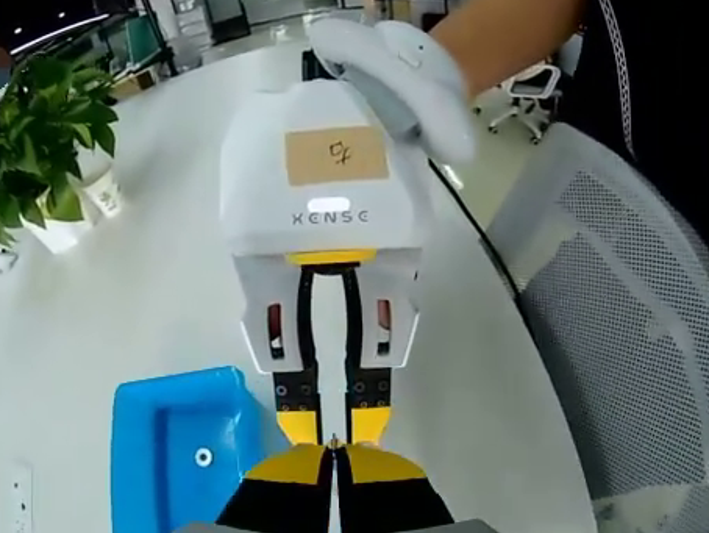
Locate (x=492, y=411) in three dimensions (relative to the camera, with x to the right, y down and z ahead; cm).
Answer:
(11.5, 11.5, 23.2)

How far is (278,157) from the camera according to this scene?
8.1cm

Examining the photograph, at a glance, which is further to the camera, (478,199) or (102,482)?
(478,199)

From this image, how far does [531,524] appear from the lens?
6.51 inches

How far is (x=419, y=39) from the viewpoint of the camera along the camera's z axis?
0.247 feet

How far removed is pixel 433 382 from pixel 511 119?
2515mm

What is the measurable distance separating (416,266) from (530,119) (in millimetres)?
2414

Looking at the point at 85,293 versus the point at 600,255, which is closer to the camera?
the point at 600,255

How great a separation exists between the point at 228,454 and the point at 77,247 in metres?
0.478

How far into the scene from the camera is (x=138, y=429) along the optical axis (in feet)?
0.688

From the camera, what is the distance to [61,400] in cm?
24.7

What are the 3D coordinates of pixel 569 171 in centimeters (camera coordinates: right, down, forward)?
(20.2, -9.4, 25.4)

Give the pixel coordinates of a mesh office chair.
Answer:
[639, 391]

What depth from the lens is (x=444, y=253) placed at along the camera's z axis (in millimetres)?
343

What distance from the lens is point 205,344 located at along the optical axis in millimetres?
292

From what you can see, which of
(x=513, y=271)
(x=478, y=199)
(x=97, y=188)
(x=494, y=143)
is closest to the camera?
(x=513, y=271)

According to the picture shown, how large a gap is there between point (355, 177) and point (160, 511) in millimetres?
291

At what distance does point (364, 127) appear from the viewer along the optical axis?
83mm
